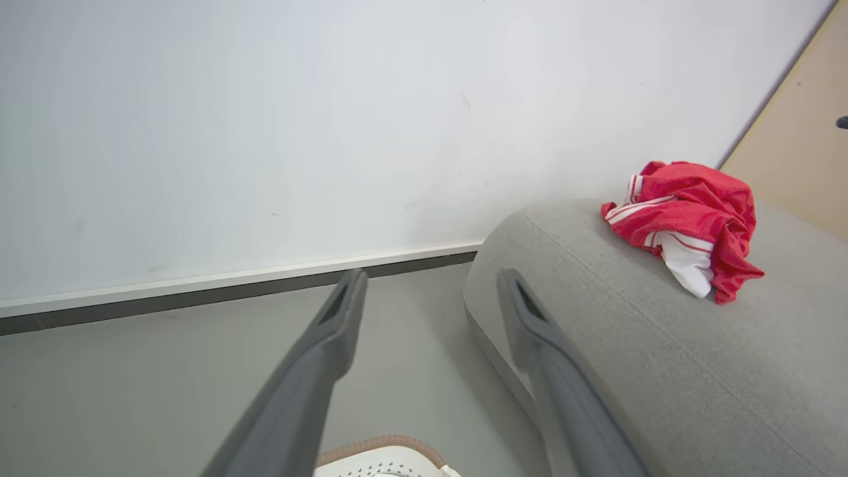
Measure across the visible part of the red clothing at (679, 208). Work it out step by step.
Real size ≈ 16.8 cm
Opposite edges: (632, 176), (747, 254)
Apparent size = sqrt((747 - 632)^2 + (254 - 176)^2) = 139 px
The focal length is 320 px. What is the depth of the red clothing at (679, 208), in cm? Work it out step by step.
Distance from the camera = focal length * real size / apparent size = 320 * 16.8 / 139 = 38.7 cm
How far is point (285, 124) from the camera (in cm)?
50.6
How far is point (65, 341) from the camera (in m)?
0.51
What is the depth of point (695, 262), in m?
0.40
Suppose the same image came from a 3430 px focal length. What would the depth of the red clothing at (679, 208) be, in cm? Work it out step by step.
Distance from the camera = focal length * real size / apparent size = 3430 * 16.8 / 139 = 414.6 cm
